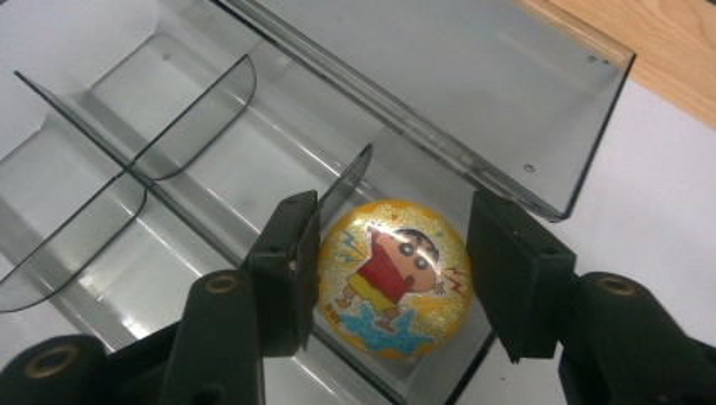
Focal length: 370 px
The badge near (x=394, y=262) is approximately 0.035 meters in width.
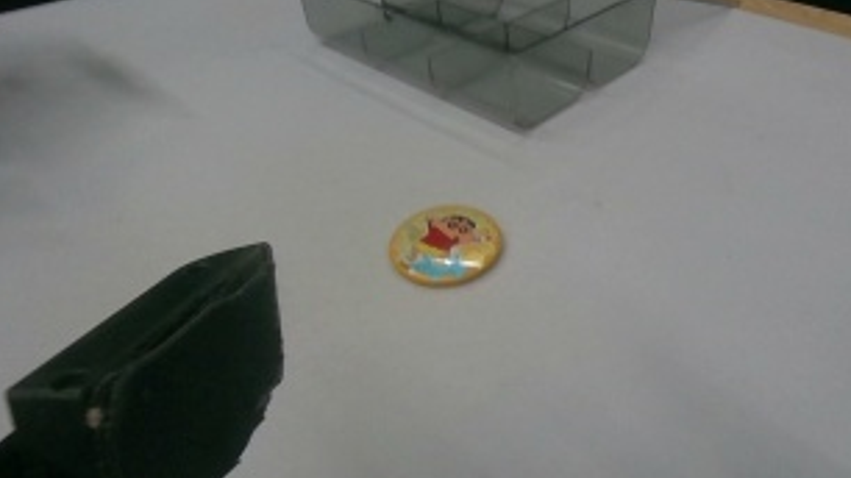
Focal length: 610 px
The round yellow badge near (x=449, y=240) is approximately 0.044 meters in width.
